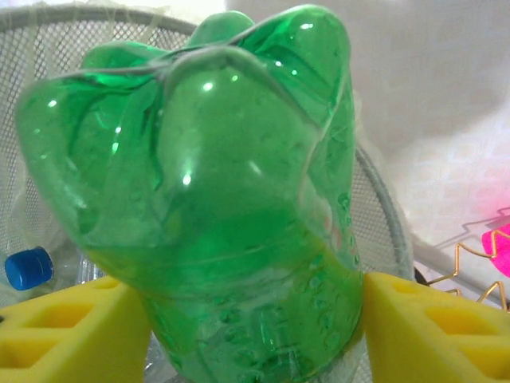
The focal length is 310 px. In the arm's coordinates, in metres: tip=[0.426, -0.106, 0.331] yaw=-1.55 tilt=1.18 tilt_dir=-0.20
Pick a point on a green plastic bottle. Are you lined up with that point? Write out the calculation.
Green plastic bottle: pixel (216, 200)
Where the gripper would land if lowered vertically: (257, 287)
Offset right in the picture: about -0.026 m
Offset up in the picture: about 0.006 m
Picture right, in the arm's axes = (cos(yaw), sin(yaw)) = (cos(-1.55), sin(-1.55)) = (0.021, -1.000)
Picture up, in the arm's axes = (-sin(yaw), cos(yaw)) = (1.000, 0.021)
Move = offset right * picture right + offset up * picture up = -0.026 * (0.021, -1.000) + 0.006 * (1.000, 0.021) = (0.005, 0.026) m
New position = tip + move = (0.426, -0.106) + (0.005, 0.026) = (0.431, -0.080) m
Length of the move = sqrt(0.005^2 + 0.026^2) = 0.026 m
Lined up (within 0.02 m)? 0.026 >= 0.02, so no
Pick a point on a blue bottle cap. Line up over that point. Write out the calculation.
Blue bottle cap: pixel (28, 267)
Where the gripper would land if lowered vertically: (257, 287)
Offset right in the picture: about -0.088 m
Offset up in the picture: about 0.044 m
Picture right, in the arm's axes = (cos(yaw), sin(yaw)) = (cos(-1.55), sin(-1.55)) = (0.021, -1.000)
Picture up, in the arm's axes = (-sin(yaw), cos(yaw)) = (1.000, 0.021)
Move = offset right * picture right + offset up * picture up = -0.088 * (0.021, -1.000) + 0.044 * (1.000, 0.021) = (0.042, 0.089) m
New position = tip + move = (0.426, -0.106) + (0.042, 0.089) = (0.468, -0.017) m
Length of the move = sqrt(0.042^2 + 0.089^2) = 0.098 m
Already lined up (within 0.02 m)? 0.098 >= 0.02, so no
